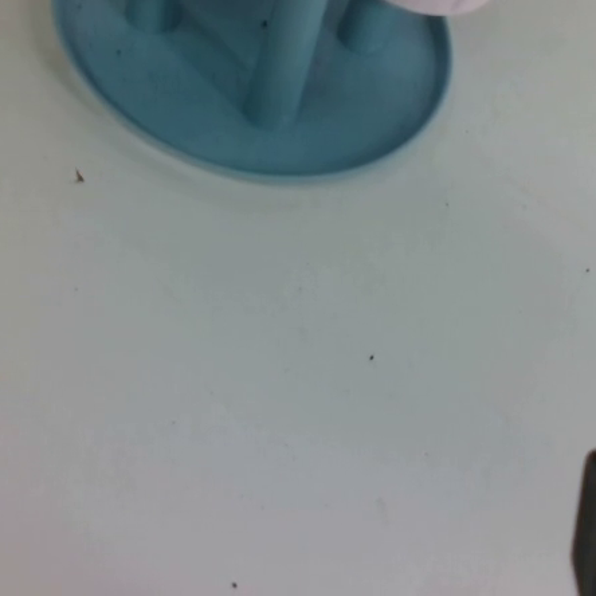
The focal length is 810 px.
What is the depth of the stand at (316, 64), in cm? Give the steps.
Physical size ≈ 17.9 cm
Edge pixels: (73, 64), (450, 64)
Size in pixels = 450 - 73 = 377 px
Distance from the camera = focal length * physical size / size in pixels = 810 * 17.9 / 377 = 38.5 cm
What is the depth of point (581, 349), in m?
0.359
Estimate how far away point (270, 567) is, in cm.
28.5
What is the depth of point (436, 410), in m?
0.328
